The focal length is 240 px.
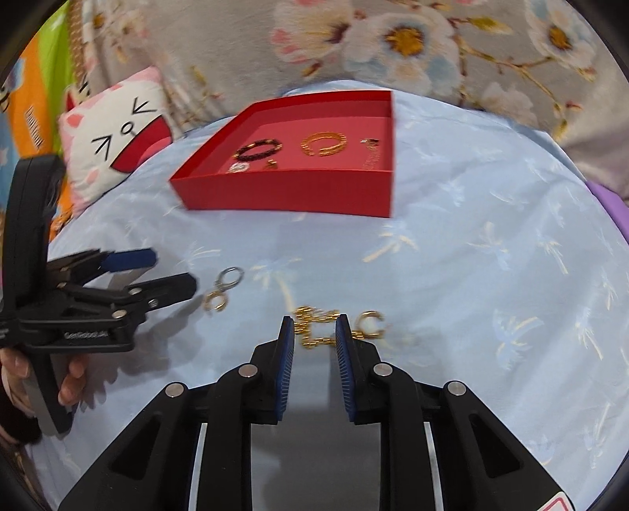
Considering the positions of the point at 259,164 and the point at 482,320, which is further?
the point at 259,164

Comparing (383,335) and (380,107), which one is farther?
(380,107)

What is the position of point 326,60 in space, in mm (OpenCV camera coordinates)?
(20, -393, 348)

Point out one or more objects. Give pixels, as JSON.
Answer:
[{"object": "gold chain", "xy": [301, 328]}]

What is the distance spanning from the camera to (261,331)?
14.7 cm

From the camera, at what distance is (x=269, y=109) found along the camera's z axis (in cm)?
36.0

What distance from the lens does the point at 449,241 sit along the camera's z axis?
17.5cm

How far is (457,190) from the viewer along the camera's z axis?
21.5 centimetres

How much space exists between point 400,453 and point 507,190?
0.969 ft

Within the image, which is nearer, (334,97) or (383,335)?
(383,335)

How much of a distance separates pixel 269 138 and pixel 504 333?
1.259ft

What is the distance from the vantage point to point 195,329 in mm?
152

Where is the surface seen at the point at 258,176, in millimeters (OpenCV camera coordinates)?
(-50, -77, 199)

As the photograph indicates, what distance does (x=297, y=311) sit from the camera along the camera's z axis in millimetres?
154

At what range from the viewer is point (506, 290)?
136 millimetres

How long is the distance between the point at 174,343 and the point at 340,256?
5.45 inches

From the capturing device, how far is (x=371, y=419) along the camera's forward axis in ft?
0.213

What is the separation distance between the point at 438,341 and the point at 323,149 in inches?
9.88
